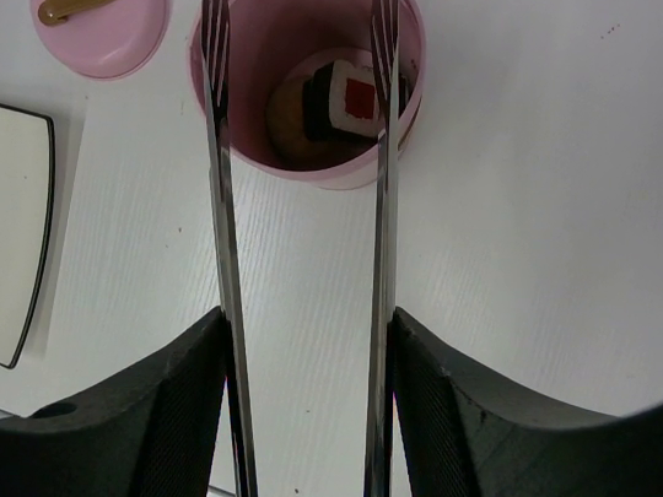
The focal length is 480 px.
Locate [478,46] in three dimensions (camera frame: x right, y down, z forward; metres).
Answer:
(0.103, -0.143, 0.342)

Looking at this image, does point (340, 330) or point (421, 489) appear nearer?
point (421, 489)

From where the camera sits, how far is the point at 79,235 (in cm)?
39.6

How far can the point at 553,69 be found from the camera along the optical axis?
337 millimetres

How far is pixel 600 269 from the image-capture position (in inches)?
13.58

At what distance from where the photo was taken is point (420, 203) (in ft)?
1.17

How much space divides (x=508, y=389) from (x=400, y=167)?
285 mm

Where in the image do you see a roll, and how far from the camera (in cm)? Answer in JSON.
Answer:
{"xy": [351, 95], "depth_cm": 27.9}

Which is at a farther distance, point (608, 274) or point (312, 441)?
point (312, 441)

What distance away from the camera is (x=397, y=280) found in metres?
0.36

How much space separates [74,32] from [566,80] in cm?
36.4

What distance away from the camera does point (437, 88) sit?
348 mm

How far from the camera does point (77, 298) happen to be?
40.2 cm

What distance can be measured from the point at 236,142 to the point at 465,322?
223 millimetres

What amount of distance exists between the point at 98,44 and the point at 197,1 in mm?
82

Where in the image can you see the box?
[290, 166]

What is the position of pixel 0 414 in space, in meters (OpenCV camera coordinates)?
(-0.306, 0.153, 0.426)

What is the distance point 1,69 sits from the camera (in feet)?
1.29

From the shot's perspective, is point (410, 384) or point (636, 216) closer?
point (410, 384)
